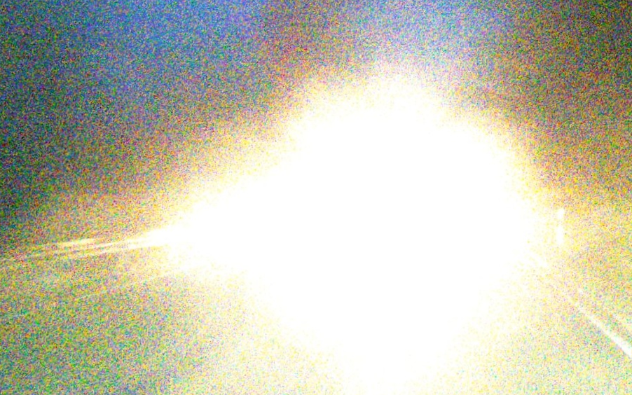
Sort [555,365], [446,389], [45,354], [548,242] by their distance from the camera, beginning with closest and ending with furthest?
[446,389] → [555,365] → [45,354] → [548,242]

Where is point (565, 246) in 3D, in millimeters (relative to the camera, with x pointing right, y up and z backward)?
(6060, -1152, -27102)

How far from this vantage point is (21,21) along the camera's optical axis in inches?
970

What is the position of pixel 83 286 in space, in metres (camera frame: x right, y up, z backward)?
(-3.86, -1.41, -19.63)

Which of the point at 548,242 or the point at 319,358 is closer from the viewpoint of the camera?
the point at 319,358

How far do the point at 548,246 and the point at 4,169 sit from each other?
41.6 feet

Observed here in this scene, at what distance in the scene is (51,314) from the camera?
14.9 meters

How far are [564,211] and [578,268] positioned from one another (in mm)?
8331

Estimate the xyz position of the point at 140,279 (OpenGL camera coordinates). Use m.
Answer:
(-2.99, -1.33, -20.00)

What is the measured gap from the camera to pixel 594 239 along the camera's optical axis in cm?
2754

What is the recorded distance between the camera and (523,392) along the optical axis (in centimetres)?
851

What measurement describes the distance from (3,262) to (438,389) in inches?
674

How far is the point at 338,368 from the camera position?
998cm

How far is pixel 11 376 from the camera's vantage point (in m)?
9.57

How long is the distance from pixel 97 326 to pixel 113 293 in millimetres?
5339

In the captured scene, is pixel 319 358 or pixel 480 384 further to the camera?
pixel 319 358

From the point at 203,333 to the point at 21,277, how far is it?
13.2m

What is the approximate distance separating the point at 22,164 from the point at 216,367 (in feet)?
50.0

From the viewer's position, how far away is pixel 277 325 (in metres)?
13.2

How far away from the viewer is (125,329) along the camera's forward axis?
12.8 meters

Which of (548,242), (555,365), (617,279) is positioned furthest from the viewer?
(548,242)

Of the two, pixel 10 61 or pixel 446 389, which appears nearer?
pixel 446 389

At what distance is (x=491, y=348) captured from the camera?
35.5 feet
